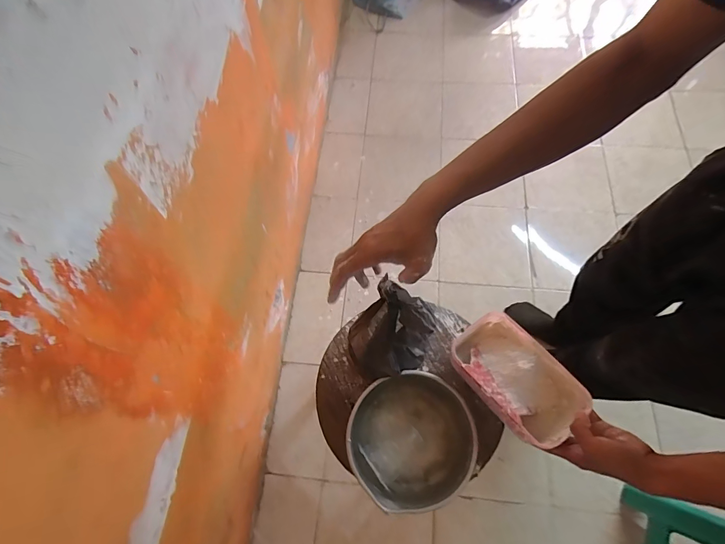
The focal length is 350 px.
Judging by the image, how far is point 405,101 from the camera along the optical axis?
1.517 metres

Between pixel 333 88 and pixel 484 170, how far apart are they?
1314 mm

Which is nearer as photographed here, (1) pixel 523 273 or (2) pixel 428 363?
(2) pixel 428 363

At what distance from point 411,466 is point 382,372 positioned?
153 millimetres

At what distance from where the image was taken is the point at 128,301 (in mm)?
399

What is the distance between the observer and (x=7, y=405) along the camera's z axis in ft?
0.902

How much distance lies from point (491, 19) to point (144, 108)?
1.946 m

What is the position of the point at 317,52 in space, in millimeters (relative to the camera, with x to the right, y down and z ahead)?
(-158, -779, 1254)

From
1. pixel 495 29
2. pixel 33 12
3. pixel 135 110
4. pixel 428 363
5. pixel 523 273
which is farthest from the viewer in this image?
pixel 495 29

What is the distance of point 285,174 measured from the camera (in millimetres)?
982

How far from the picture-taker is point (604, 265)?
65.1 centimetres

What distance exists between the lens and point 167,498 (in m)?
0.513

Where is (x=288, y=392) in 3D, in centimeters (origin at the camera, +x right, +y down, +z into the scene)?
(-20.9, 34.5, 100.7)

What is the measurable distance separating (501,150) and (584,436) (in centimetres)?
38.1

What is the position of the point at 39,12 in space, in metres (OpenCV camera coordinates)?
(-0.251, -0.201, 0.275)

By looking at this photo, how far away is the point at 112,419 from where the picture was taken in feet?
1.276

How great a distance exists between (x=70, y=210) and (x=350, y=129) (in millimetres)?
1253

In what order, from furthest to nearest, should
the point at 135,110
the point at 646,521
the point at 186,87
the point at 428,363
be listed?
the point at 646,521, the point at 428,363, the point at 186,87, the point at 135,110

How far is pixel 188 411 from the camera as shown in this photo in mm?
553

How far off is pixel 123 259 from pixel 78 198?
0.261ft

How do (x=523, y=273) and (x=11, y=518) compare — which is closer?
(x=11, y=518)

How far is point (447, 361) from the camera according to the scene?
0.629m

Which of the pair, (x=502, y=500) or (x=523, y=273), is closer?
(x=502, y=500)
